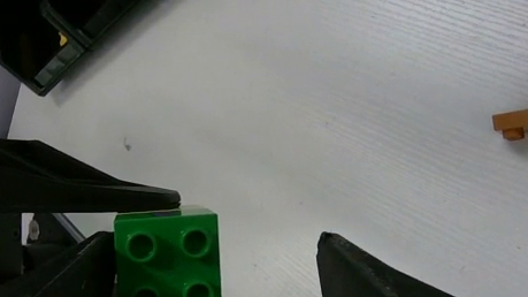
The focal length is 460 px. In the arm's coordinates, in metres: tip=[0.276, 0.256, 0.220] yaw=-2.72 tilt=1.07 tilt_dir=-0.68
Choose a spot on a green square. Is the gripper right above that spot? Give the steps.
Green square: pixel (167, 249)
Spot straight below the gripper: (215, 241)
Gap right in the image ≈ -0.002 m
Gap up in the image ≈ -0.001 m
Image right, in the arm's axes = (cos(yaw), sin(yaw)) = (cos(-2.72), sin(-2.72)) = (-0.912, -0.409)
Image up, in the arm's axes = (-sin(yaw), cos(yaw)) = (0.409, -0.912)
Move = gap right * image right + gap up * image up = -0.002 * (-0.912, -0.409) + (-0.001) * (0.409, -0.912) = (0.001, 0.002) m
Target = tip + move = (0.276, 0.256) + (0.001, 0.002) = (0.277, 0.258) m
Distance to move = sqrt(0.001^2 + 0.002^2) = 0.002 m
Lined up (within 0.02 m)? 0.002 < 0.02, so yes
